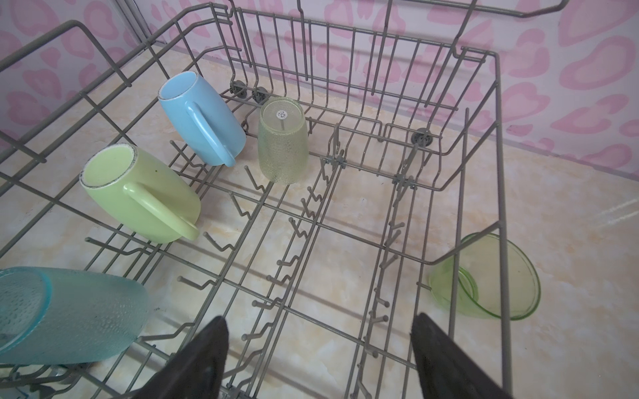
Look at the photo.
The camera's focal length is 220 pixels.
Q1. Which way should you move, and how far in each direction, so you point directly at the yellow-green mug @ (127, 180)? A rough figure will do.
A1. left 19 cm / up 0 cm

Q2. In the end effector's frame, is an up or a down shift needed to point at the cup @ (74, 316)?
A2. down

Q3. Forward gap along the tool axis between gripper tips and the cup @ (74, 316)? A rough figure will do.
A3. about 6 cm

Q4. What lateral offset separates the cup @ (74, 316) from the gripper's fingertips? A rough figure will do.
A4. left 20 cm

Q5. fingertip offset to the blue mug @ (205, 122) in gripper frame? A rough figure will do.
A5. left 14 cm / up 4 cm / forward 24 cm

